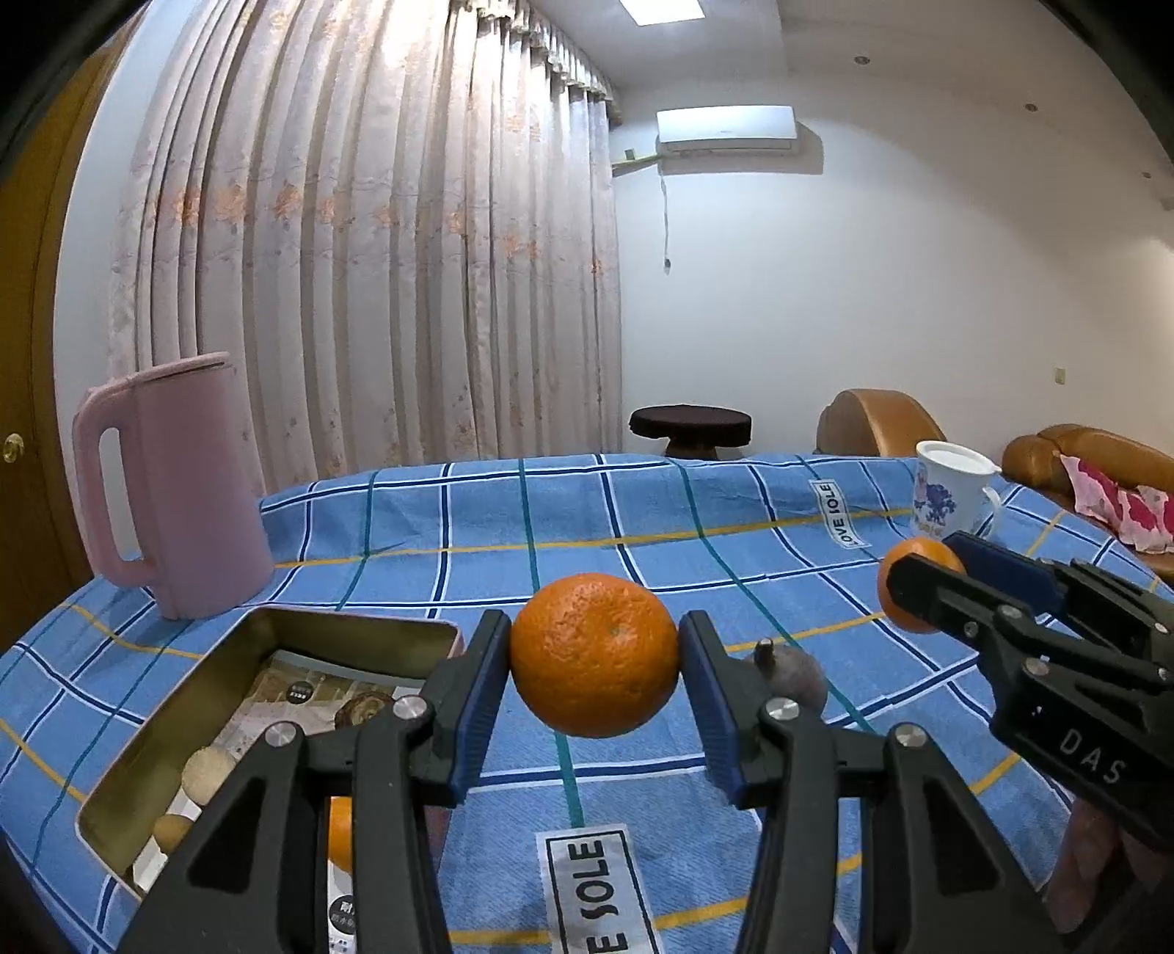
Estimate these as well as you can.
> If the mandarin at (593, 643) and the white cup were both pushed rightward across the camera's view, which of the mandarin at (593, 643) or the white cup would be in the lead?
the white cup
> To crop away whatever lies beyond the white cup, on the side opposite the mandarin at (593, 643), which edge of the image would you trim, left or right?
right
